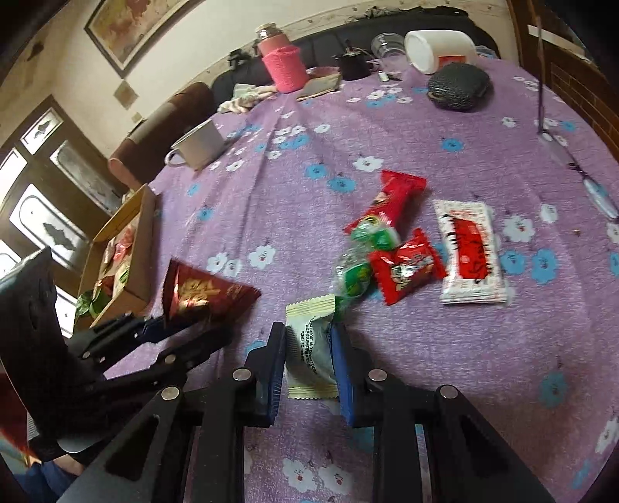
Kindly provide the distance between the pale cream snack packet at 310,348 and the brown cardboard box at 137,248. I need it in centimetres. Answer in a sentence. The pale cream snack packet at 310,348 and the brown cardboard box at 137,248 sit about 27.3 centimetres from each other.
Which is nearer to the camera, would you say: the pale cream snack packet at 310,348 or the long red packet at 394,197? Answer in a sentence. Of the pale cream snack packet at 310,348 and the long red packet at 394,197, the camera is closer to the pale cream snack packet.
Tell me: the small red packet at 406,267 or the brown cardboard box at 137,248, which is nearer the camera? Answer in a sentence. Between the small red packet at 406,267 and the brown cardboard box at 137,248, the one closer to the camera is the small red packet.
